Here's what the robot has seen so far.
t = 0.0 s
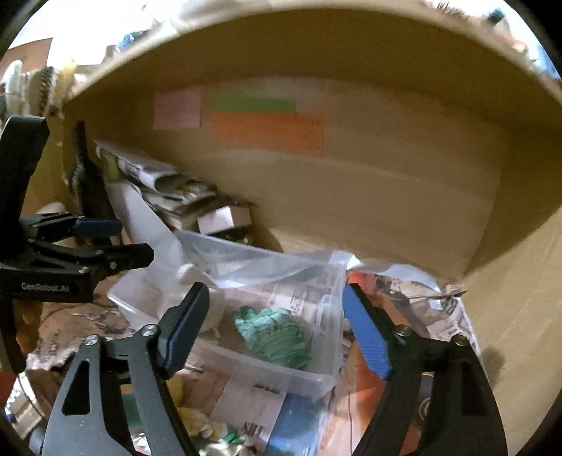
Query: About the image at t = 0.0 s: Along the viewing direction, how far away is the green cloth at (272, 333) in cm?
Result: 21.3 centimetres
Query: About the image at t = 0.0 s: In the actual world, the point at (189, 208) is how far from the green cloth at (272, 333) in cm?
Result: 24.4 centimetres
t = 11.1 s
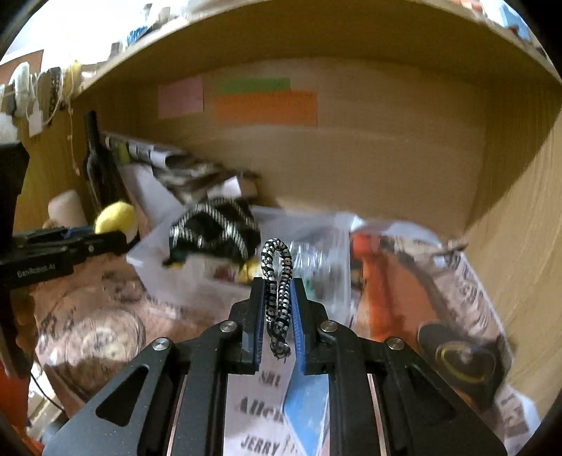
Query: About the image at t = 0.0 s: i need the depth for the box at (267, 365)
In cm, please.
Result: 15.6 centimetres
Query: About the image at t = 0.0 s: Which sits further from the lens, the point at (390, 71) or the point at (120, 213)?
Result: The point at (120, 213)
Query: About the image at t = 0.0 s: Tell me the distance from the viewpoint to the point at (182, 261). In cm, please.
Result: 34.3 centimetres
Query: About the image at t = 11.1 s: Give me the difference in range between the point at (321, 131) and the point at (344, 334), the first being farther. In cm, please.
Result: 26.3 centimetres
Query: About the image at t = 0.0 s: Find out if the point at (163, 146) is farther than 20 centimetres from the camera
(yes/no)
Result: Yes
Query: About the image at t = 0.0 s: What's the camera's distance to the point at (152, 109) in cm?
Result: 38.4 centimetres
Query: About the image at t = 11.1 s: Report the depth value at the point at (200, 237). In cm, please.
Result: 23.5 centimetres
